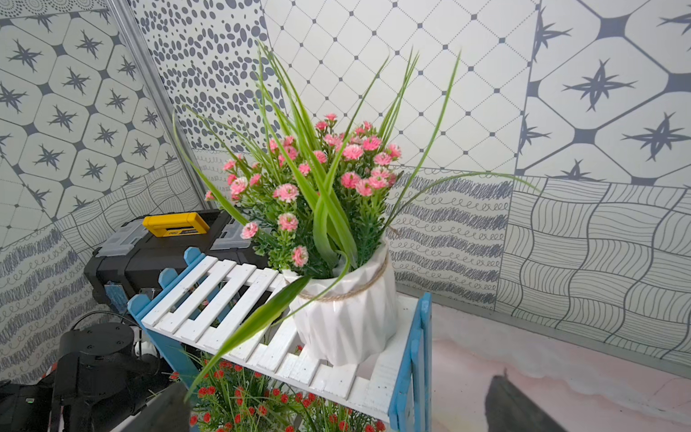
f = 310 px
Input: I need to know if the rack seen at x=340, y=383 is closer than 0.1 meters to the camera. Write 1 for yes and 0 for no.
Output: 0
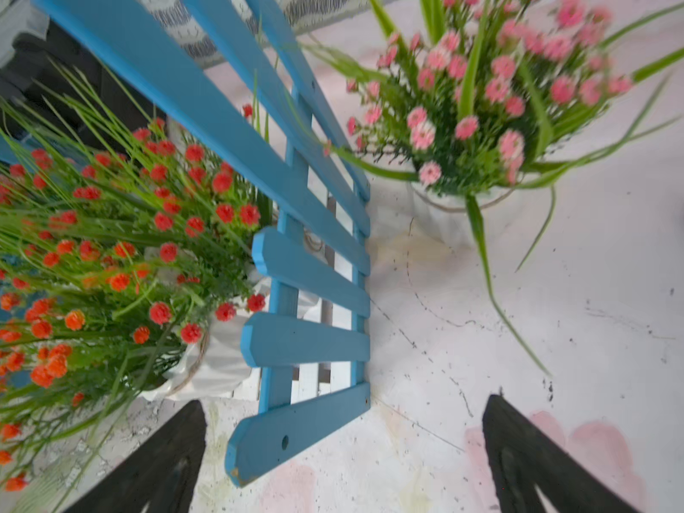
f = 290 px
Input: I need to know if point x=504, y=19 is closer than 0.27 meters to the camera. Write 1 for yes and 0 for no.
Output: 1
